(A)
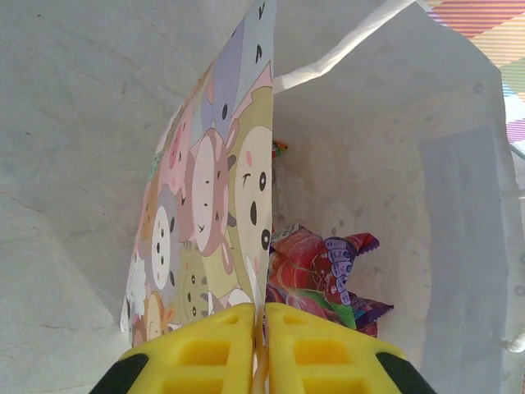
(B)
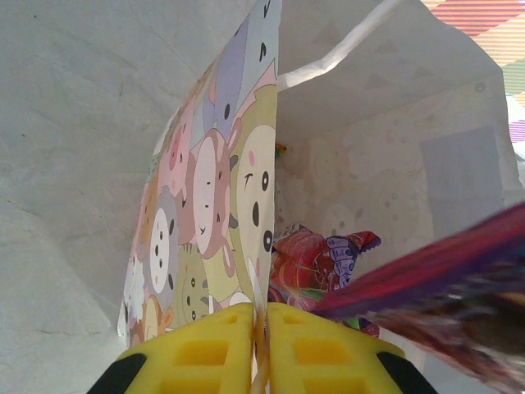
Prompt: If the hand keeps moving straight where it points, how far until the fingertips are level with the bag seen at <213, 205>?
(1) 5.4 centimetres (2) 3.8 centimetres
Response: 2

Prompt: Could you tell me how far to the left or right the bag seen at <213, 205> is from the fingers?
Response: left: 1.7 centimetres

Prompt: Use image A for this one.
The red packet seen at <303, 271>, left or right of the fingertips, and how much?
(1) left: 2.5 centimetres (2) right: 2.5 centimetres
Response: 2

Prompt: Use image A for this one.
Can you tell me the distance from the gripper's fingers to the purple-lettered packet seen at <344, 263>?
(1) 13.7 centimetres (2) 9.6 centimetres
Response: 2

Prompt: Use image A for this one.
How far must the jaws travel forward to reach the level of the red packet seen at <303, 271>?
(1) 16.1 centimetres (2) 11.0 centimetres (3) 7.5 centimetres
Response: 3

